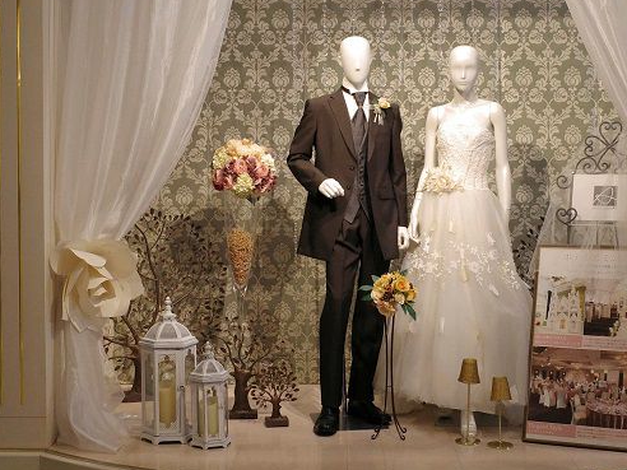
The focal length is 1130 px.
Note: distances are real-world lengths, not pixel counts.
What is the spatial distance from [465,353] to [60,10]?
7.74 feet

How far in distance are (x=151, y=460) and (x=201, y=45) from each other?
5.82 feet

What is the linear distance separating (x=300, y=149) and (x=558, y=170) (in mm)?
1595

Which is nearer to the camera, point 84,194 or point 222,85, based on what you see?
point 84,194

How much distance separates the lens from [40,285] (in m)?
4.67

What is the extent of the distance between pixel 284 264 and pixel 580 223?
5.28 feet

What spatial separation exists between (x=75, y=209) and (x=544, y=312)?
6.93ft

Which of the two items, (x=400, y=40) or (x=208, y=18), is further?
(x=400, y=40)

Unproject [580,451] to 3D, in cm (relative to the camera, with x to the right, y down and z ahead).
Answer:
(112, 91, 483)

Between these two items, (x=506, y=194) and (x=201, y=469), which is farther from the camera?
(x=506, y=194)

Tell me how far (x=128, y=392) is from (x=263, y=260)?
100 cm

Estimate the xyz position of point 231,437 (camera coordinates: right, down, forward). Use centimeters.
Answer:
(-37, 90, 503)

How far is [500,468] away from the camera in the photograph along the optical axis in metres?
4.54

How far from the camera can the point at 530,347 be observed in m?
5.07

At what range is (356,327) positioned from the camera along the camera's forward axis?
5337 millimetres

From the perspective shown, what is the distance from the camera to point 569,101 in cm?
609

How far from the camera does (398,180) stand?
17.4 ft

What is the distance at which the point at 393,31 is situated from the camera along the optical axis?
604 cm

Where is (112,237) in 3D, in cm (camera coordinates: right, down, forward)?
(-87, 1, 484)

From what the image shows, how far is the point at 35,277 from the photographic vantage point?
15.3ft

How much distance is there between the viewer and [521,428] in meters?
5.28
